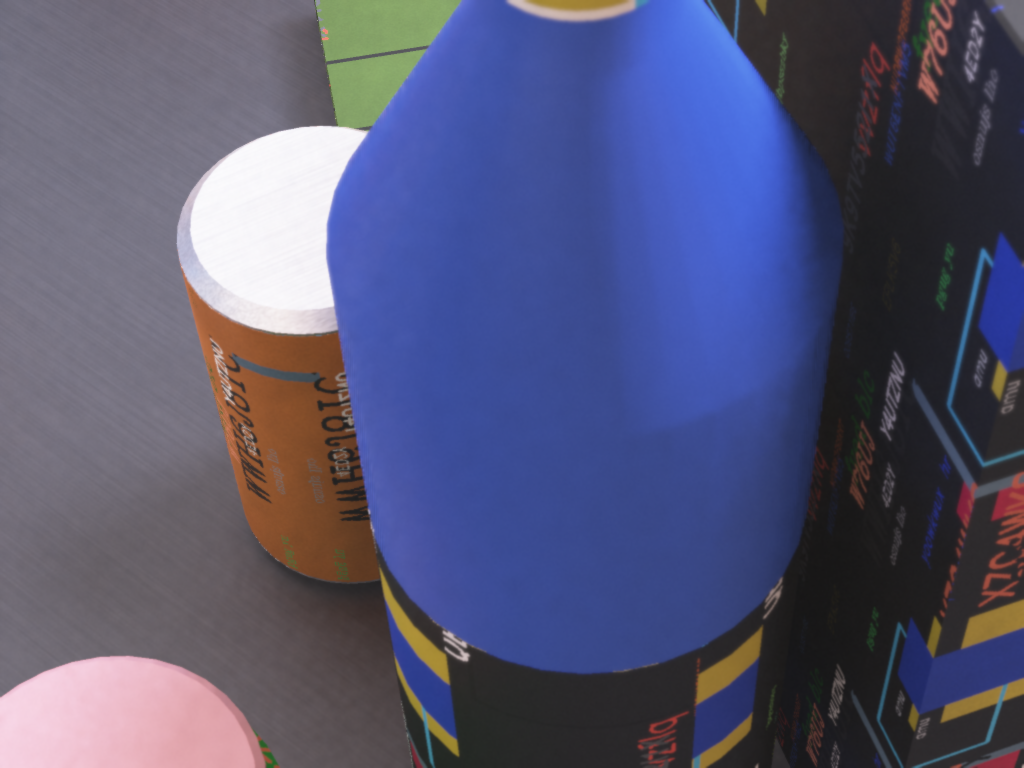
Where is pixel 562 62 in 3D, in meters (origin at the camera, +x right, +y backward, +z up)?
(0.007, -0.305, 0.047)

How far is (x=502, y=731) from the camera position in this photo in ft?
1.389

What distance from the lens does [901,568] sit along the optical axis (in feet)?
1.365

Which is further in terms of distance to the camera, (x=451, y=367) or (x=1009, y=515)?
(x=1009, y=515)

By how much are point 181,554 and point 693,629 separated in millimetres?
242

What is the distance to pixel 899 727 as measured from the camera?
17.66 inches

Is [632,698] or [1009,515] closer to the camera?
[1009,515]

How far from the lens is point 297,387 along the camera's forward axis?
510mm

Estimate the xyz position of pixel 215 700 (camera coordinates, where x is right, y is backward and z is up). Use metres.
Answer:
(-0.063, -0.447, -0.067)

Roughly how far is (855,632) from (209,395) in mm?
242

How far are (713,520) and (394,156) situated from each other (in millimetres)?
84

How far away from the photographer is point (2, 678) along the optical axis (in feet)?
1.887

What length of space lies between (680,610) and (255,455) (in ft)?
0.625

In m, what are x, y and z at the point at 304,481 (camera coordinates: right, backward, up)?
(-0.054, -0.544, -0.025)

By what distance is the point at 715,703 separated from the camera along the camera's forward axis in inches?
16.60

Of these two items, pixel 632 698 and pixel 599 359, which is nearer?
pixel 599 359

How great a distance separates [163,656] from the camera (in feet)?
1.895

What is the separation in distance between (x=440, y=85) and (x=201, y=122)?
1.263 feet

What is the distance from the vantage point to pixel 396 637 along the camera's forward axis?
1.437ft

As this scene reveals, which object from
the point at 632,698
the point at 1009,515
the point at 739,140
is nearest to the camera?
the point at 739,140

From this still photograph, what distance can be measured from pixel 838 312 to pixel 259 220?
0.162 metres

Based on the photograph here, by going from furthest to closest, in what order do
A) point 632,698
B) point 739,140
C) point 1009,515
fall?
1. point 632,698
2. point 1009,515
3. point 739,140

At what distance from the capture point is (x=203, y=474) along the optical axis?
24.11 inches
